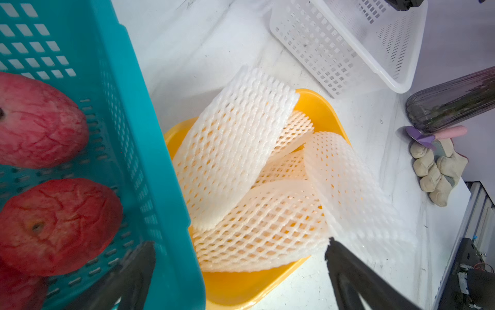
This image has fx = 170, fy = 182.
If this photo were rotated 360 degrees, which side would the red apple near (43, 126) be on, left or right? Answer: left
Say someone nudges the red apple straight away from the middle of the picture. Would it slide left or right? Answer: left
